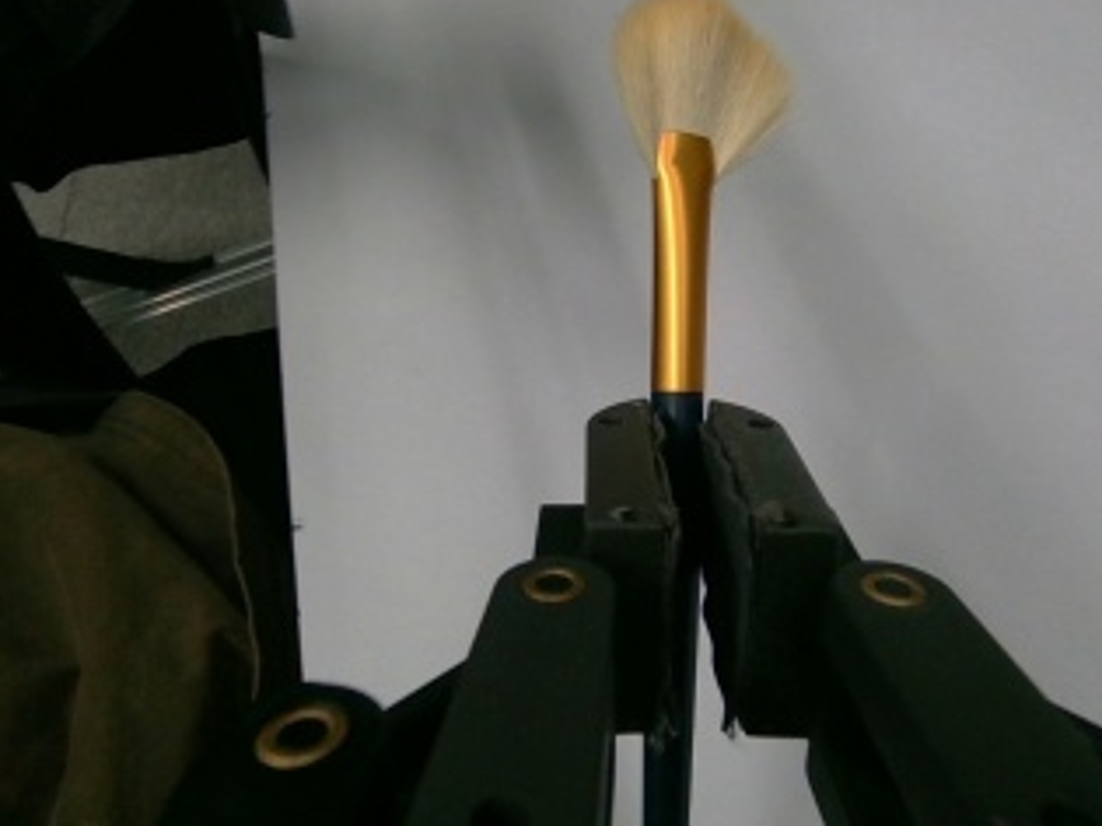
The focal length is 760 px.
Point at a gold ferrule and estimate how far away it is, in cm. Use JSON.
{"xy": [687, 155], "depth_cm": 9.0}
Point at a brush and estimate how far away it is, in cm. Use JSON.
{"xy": [701, 75], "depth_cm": 9.2}
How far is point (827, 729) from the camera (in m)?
0.071
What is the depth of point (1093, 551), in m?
0.169
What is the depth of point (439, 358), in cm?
24.1
